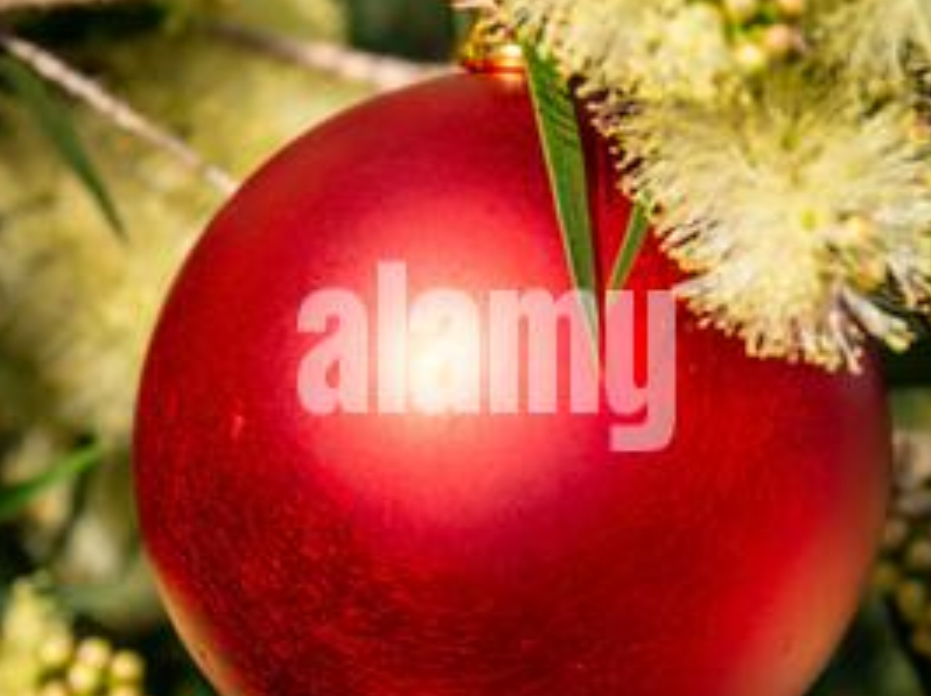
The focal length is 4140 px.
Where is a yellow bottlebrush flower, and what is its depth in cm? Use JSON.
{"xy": [799, 215], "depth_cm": 34.6}
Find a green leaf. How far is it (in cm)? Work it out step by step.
Position in the image: (565, 173)
Endpoints: (537, 50), (596, 337)
Apparent size = √((596 - 537)² + (337 - 50)²) = 293 px
Actual size ≈ 2.6 cm
Depth = focal length · actual size / apparent size = 4140 · 2.6 / 293 = 36.7 cm
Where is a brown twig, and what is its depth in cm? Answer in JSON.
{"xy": [110, 106], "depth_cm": 46.3}
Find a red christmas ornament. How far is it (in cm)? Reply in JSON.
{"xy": [481, 515], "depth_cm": 36.9}
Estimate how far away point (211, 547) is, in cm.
38.7
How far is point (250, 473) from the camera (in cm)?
38.0
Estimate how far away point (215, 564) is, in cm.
38.8
